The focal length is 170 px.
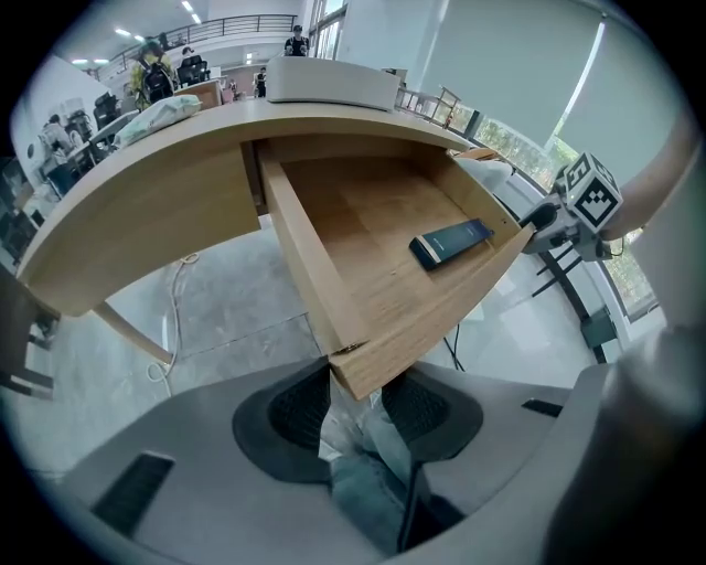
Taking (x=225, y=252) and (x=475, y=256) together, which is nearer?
(x=475, y=256)

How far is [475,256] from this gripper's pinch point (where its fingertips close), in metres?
0.244

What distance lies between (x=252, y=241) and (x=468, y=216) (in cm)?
67.8

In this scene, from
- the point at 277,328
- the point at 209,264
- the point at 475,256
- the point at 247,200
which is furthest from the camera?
the point at 209,264

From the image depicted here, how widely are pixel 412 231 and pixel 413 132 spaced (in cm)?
13.0

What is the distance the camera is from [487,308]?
585 mm

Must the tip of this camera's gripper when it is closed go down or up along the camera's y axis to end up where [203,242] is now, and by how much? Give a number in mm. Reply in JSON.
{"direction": "up", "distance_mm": 99}

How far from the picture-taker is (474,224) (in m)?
0.233

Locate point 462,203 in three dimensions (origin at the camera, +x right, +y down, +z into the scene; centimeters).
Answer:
(21.7, -14.8, 27.8)

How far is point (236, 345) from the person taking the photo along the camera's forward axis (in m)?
0.380

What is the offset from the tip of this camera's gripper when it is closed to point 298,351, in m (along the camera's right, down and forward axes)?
(-0.151, 0.140, 0.297)

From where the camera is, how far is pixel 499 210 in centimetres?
22.9

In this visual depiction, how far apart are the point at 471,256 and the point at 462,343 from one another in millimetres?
409

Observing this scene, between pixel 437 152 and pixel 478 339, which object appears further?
pixel 478 339

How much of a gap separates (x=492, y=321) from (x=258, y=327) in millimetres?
850

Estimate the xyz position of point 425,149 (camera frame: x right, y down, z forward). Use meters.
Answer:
(0.157, -0.280, 0.291)

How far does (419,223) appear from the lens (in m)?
0.234

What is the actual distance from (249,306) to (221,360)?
0.173m

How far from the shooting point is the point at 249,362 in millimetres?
366

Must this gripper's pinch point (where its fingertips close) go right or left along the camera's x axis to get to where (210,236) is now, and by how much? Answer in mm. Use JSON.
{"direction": "left", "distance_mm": 185}

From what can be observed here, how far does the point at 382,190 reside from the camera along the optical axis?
0.818ft

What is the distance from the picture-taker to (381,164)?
285 millimetres

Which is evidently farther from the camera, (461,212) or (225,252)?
(225,252)

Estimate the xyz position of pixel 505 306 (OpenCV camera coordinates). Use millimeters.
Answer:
(718, 132, 613)

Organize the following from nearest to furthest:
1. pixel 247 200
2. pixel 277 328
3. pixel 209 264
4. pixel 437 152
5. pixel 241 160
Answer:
pixel 241 160 < pixel 247 200 < pixel 437 152 < pixel 277 328 < pixel 209 264

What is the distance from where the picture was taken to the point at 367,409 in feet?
1.156

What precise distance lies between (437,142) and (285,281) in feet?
1.679
